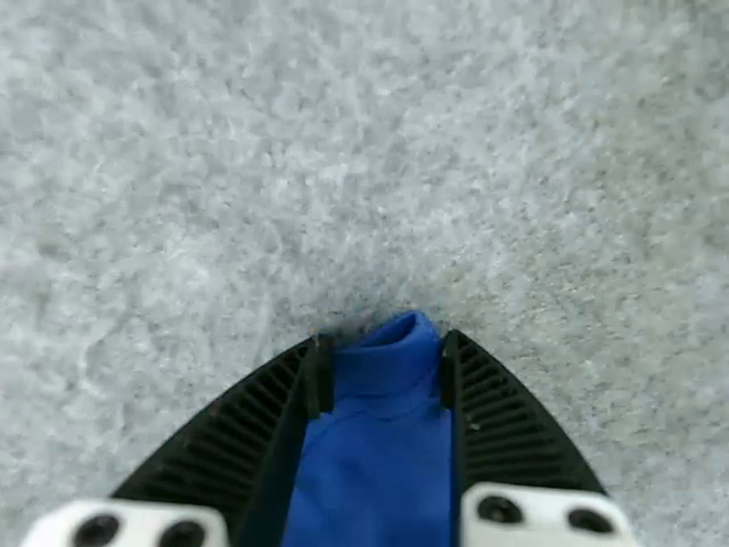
Input: What is the range offset of the spot at [693, 259] behind the spot at [471, 437]?
Output: 2.7 cm.
Input: Kindly provide the distance between the spot at [89, 327] and the spot at [471, 437].
Output: That's roughly 8.2 cm.
Input: How far away does the spot at [542, 384] sit from the point where this was shot?
Output: About 12.8 cm from the camera.
Input: Say how far the spot at [542, 384] is from the spot at [58, 264].
Output: It's about 11.3 cm.
Input: Judge whether the spot at [58, 264] lies more than 6.2 cm away from the camera. Write 1 for yes and 0 for no.
Output: 1
Input: Distance, the spot at [324, 326] to the spot at [542, 215]?
Output: About 5.3 cm, straight-line.
Input: What distance is the spot at [324, 326] from the camera at?
Output: It's roughly 11.7 cm from the lens.
Input: please estimate depth for the spot at [89, 327]
Output: About 11.3 cm from the camera.
